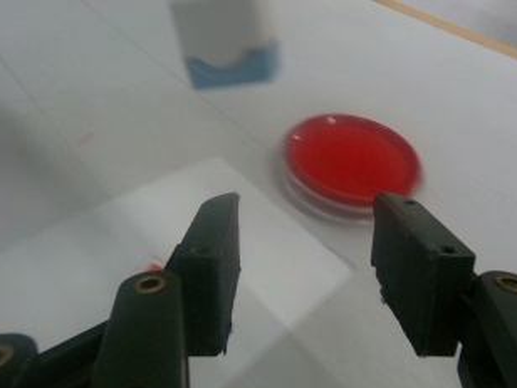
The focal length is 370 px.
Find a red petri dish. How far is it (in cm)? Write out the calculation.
Pixel: (353, 160)
Endpoints: (286, 145), (418, 178)
Size in the image = sqrt((418 - 286)**2 + (178 - 145)**2) = 136 px
Physical size ~ 7.2 cm
Depth = focal length * physical size / size in the image = 370 * 7.2 / 136 = 19.6 cm
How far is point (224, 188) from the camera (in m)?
0.192
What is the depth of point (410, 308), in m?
0.080
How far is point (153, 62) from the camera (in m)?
0.278
